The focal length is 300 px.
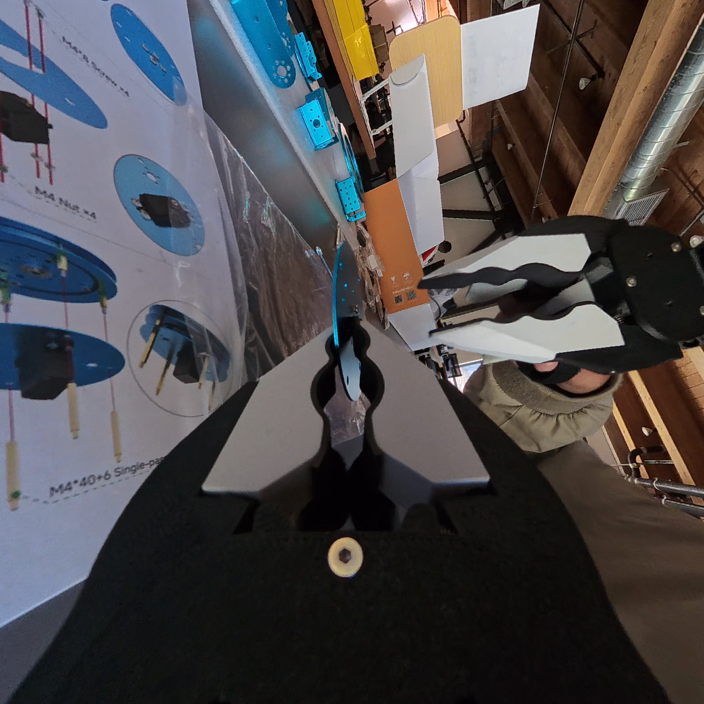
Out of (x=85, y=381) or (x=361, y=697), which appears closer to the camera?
(x=361, y=697)

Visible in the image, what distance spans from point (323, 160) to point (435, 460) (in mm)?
425

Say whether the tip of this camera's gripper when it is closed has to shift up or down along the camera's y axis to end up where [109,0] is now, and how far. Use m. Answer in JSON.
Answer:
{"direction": "up", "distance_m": 0.131}

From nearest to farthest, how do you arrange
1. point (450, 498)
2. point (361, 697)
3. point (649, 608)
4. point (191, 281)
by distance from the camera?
1. point (361, 697)
2. point (450, 498)
3. point (191, 281)
4. point (649, 608)

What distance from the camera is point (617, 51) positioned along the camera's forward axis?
2.974 metres

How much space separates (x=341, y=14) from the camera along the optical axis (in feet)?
3.777

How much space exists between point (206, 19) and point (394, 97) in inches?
24.26

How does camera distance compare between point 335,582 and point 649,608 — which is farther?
point 649,608

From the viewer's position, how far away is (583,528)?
0.286 m

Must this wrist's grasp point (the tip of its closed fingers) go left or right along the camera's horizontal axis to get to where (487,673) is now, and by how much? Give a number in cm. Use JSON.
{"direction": "right", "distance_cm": 1.8}

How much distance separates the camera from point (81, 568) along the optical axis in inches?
2.81

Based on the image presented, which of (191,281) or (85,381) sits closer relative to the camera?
(85,381)

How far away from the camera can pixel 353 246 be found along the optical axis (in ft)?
1.424

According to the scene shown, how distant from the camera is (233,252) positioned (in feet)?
0.524

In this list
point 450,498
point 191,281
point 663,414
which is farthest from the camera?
point 663,414

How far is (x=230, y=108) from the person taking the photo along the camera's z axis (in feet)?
0.645

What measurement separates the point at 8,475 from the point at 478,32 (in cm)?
146.0

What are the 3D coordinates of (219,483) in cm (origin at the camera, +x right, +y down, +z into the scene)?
(-2.9, 2.9, 6.5)

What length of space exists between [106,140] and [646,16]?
3838 millimetres

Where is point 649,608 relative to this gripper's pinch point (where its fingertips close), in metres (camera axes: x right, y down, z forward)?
(0.216, 0.201, 0.062)

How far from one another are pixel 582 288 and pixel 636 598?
0.239 meters

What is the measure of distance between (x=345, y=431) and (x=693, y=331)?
22.2cm

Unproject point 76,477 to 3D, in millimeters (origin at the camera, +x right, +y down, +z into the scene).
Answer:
(-70, 32, 75)

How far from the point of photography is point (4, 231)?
7.3cm

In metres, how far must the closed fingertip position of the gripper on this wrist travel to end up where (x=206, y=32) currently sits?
0.217

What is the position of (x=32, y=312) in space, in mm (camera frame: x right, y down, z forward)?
(-81, -10, 75)

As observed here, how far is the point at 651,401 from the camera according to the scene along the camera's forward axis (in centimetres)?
382.2
